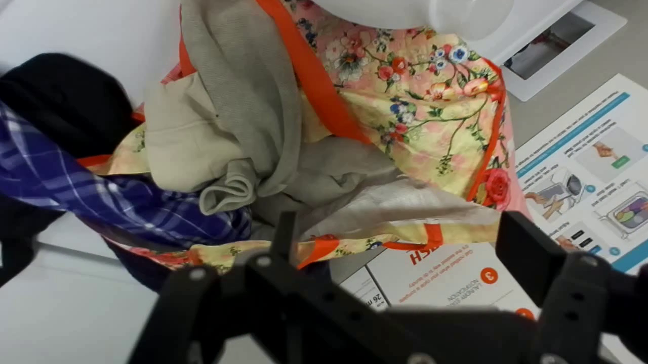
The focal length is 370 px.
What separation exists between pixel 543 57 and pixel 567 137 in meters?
0.225

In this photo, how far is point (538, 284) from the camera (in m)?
0.131

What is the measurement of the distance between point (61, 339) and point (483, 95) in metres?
0.918

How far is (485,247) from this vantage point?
79.0 centimetres

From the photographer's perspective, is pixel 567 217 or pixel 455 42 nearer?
pixel 455 42

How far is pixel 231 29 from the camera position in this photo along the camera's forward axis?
1.281ft

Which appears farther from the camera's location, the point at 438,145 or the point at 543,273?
the point at 438,145

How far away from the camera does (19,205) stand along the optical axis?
0.433 meters

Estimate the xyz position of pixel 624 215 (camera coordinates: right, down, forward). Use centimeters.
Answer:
(56.7, 6.2, 70.9)

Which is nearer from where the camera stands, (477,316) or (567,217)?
(477,316)

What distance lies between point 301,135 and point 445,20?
0.203 meters

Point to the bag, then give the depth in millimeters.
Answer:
[430,111], 383 millimeters

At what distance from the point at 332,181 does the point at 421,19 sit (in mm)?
314

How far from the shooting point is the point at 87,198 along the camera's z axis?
350mm

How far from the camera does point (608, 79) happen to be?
812mm

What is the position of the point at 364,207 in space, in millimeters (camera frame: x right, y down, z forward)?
(57, 37, 565)

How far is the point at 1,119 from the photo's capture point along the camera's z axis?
0.333 metres

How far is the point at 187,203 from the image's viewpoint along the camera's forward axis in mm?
398
